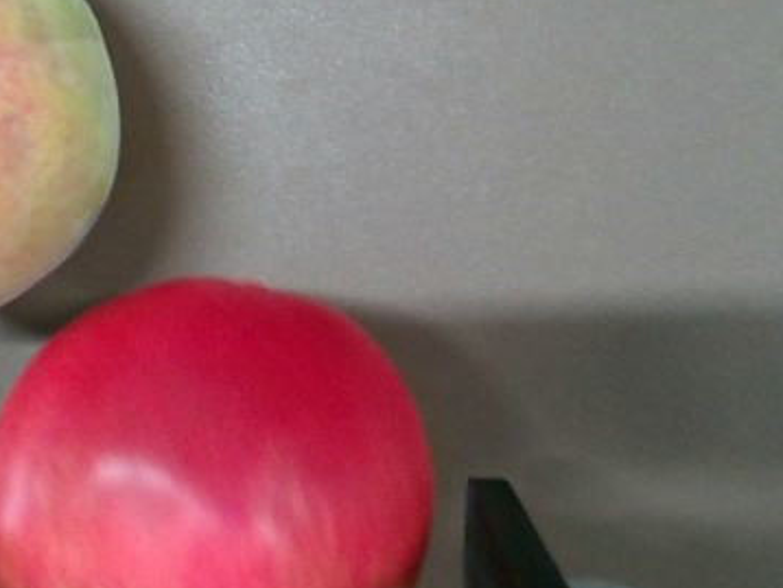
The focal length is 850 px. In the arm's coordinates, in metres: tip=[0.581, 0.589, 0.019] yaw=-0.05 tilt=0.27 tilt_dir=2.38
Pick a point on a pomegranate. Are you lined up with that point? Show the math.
Pomegranate: pixel (197, 481)
Where the gripper would land: (225, 495)
Error right in the image ~ 0.008 m, after correcting for the viewing angle (in raw pixels, the point is left of the landing spot)
Error up in the image ~ 0.015 m
Image right, in the arm's axes = (cos(yaw), sin(yaw)) = (cos(-0.05), sin(-0.05)) = (0.999, -0.050)
Image up, in the arm's axes = (-sin(yaw), cos(yaw)) = (0.050, 0.999)
Move = error right * image right + error up * image up = 0.008 * (0.999, -0.050) + 0.015 * (0.050, 0.999) = (0.009, 0.015) m
New position = tip + move = (0.581, 0.589) + (0.009, 0.015) = (0.590, 0.604) m
Distance to move = sqrt(0.009**2 + 0.015**2) = 0.017 m
Lined up (within 0.02 m)? 0.017 < 0.02, so yes
